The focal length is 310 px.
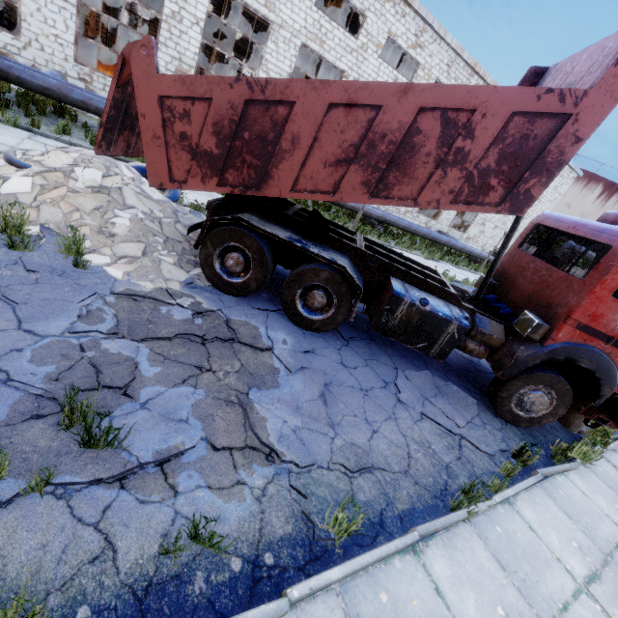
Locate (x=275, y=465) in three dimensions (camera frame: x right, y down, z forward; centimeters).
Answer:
(-35, 164, 323)

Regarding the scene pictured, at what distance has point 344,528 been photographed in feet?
8.76

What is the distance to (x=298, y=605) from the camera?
7.66 feet

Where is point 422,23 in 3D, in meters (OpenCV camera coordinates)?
(6.39, -16.06, 17.39)

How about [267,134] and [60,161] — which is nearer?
[267,134]

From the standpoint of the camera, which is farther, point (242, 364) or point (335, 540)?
point (242, 364)

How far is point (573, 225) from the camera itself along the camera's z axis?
222 inches

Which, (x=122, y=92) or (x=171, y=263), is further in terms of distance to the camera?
(x=171, y=263)

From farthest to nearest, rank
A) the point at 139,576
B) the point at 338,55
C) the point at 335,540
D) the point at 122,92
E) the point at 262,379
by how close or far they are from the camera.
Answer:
the point at 338,55
the point at 122,92
the point at 262,379
the point at 335,540
the point at 139,576

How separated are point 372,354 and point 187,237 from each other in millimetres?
4592

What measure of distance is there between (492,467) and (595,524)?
5.27 feet

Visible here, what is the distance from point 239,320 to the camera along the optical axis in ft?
16.9

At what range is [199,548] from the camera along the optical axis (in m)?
2.38

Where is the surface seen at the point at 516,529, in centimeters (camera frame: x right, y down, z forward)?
(256, 273, 383)

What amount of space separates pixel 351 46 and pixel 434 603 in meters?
21.8

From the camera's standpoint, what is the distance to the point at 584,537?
4.20m

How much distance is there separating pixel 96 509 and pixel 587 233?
7485mm

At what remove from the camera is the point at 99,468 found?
8.23 ft

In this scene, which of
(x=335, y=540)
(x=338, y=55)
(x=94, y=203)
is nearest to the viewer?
(x=335, y=540)

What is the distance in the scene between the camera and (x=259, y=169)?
452 centimetres

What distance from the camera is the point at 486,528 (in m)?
3.65

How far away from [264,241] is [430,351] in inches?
133

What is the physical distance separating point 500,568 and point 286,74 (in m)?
20.0
